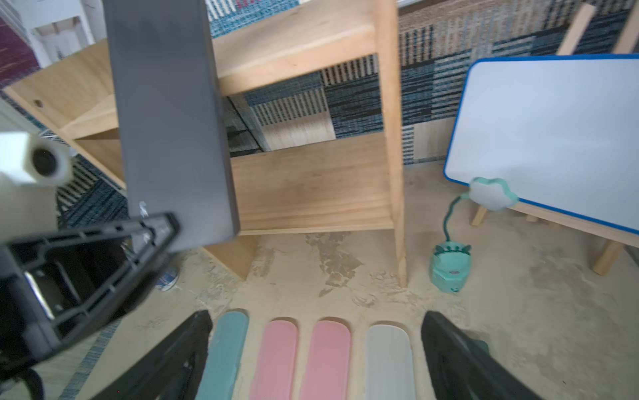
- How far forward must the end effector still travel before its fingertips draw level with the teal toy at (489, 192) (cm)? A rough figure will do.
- 18 centimeters.
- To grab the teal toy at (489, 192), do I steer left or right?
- Right.
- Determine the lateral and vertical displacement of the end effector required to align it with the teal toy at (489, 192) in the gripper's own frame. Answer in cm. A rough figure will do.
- Right by 21 centimeters, down by 3 centimeters.
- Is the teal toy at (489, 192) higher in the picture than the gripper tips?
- Yes.
